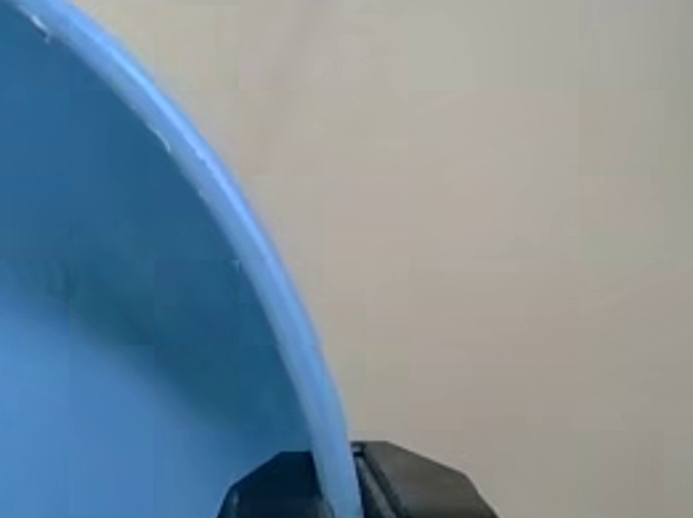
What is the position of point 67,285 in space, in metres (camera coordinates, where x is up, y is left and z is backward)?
(-0.003, 0.032, -0.117)

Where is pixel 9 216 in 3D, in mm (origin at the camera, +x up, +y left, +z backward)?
(5, 38, -116)

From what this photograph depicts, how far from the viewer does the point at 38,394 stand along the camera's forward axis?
0.398ft

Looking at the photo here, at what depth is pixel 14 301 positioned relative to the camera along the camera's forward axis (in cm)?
12.1

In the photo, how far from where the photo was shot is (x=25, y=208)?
0.115 metres

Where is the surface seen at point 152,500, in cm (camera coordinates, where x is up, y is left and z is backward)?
(-2.7, 2.2, -11.4)

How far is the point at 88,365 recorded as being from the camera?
0.118 metres

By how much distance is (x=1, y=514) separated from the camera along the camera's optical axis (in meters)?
0.124

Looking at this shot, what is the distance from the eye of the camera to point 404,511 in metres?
0.075

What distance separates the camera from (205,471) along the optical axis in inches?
4.36

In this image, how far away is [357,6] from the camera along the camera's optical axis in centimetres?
28.8

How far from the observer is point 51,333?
0.393ft
